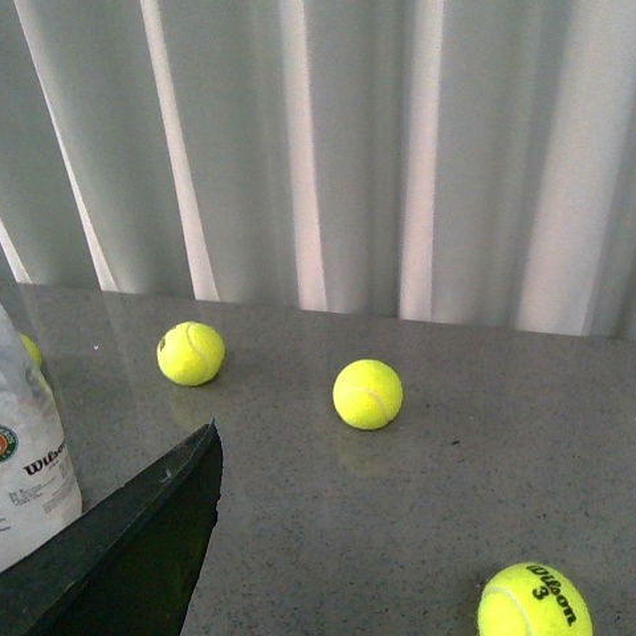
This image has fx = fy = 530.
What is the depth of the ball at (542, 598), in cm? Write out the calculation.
Actual size ≈ 5.8 cm
Endpoints: (481, 598), (582, 598)
Size in the image = 582 - 481 = 101 px
Distance = focal length · actual size / size in the image = 530 · 5.8 / 101 = 30.4 cm
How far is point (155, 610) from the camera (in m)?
0.078
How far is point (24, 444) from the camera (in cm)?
31.7
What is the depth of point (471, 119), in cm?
57.1
